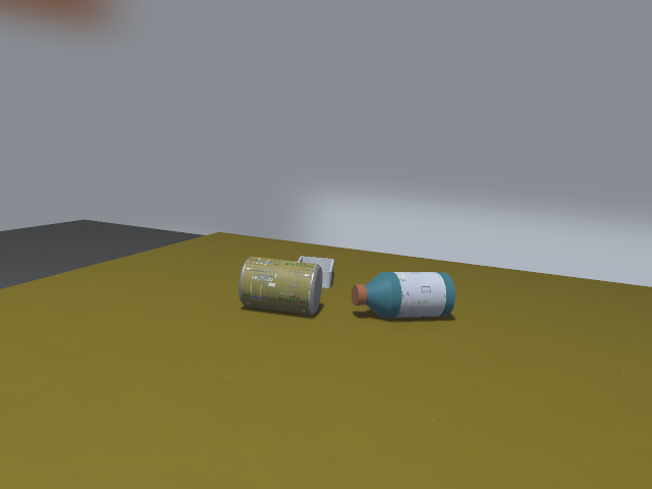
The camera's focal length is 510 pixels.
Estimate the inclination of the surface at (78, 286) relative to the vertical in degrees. 90
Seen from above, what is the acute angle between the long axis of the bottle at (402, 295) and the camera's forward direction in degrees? 73
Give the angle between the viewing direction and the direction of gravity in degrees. 80
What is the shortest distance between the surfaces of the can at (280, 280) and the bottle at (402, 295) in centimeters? 4.7
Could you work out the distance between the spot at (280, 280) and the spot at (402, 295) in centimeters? 17.5
